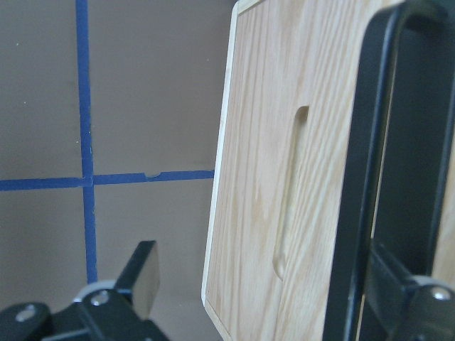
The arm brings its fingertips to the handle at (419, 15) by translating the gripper 6 cm to the right, 10 cm up and 1 cm back.
